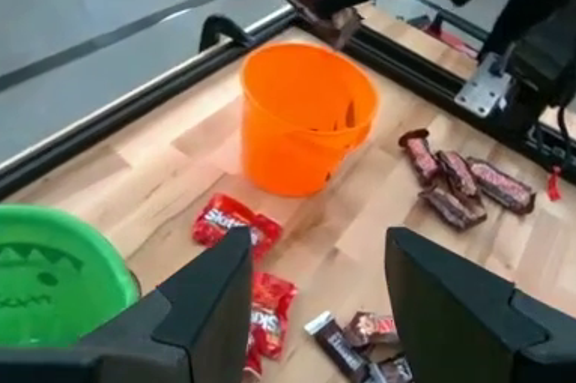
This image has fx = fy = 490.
Looking at the gripper, is the green bucket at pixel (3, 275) off to its left or its right?
Left
What movement along the gripper's own three axes takes its tips to the bright red squarish packet at pixel (274, 292)?
1.3 cm to the left, 21.2 cm down, 28.7 cm forward
What's the along-axis gap between the gripper tips and the green bucket?
19.7 cm
